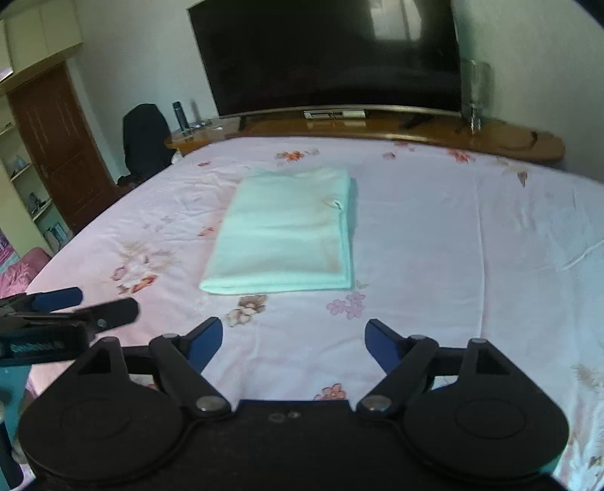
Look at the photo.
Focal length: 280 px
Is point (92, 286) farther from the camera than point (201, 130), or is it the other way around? Point (201, 130).
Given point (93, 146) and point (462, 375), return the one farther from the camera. Point (93, 146).
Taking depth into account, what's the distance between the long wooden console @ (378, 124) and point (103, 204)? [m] Around 3.14 m.
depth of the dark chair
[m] Around 1.90 m.
